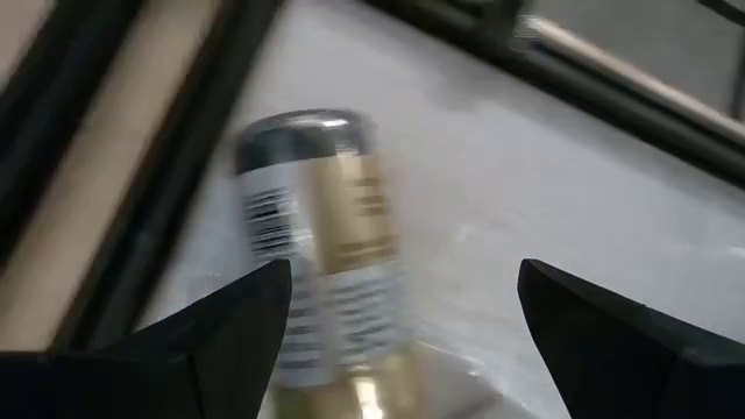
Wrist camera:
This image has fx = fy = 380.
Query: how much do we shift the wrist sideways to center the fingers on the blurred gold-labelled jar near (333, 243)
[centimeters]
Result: 2.3 cm left.
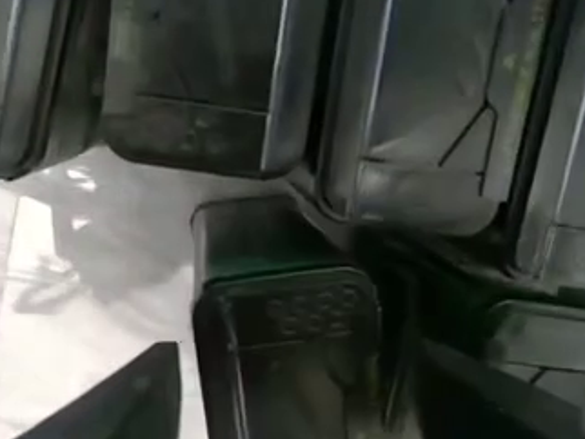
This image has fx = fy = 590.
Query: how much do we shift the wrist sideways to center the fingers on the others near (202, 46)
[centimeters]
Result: 1.6 cm left.
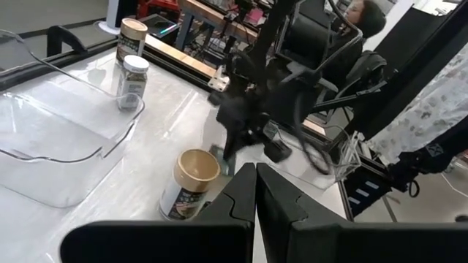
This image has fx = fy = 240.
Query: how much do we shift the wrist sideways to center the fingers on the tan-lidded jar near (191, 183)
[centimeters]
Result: 6.6 cm left.
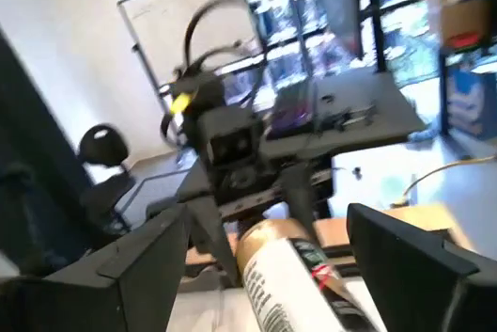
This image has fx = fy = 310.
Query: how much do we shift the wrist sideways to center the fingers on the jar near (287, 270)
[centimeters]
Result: 1.6 cm right.
